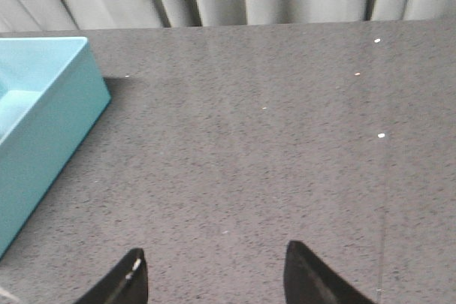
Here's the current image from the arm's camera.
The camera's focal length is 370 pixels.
[INFO] fingertips to the blue box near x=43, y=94: Left by 8.2 inches / up by 0.1 inches / forward by 13.7 inches
